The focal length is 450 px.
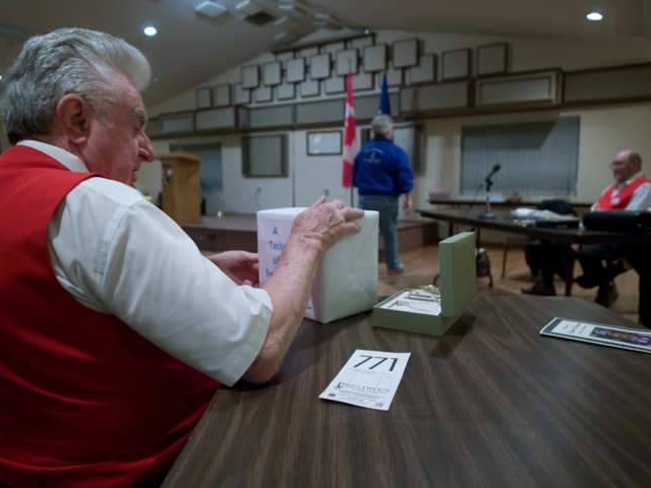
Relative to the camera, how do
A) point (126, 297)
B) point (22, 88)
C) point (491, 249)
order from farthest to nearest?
point (491, 249), point (22, 88), point (126, 297)

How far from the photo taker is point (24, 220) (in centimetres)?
59

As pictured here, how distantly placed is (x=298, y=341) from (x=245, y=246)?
4.91 m

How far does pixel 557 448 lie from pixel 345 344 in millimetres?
414

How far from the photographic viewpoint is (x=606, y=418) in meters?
0.60

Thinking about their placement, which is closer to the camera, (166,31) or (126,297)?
(126,297)

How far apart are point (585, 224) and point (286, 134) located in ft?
19.7

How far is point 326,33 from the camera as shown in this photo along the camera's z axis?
23.9 ft

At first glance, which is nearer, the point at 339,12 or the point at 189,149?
the point at 339,12

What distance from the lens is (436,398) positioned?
0.65m

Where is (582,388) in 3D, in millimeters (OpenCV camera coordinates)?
(385, 218, 679)

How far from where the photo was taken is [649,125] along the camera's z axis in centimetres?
532

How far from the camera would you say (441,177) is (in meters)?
6.61

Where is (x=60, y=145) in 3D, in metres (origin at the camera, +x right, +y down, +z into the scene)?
(-0.44, -0.16, 0.72)

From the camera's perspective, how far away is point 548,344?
859mm

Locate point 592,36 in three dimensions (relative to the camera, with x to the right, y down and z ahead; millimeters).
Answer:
(3048, -2376, 5170)

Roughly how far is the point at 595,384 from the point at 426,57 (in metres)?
6.43

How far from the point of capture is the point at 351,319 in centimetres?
102

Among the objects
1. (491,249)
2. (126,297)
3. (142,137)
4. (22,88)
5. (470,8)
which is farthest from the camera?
(491,249)

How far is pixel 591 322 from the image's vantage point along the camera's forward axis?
38.4 inches

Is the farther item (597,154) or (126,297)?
(597,154)

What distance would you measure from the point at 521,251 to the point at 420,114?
2.35 m

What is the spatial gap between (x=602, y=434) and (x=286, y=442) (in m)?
0.39
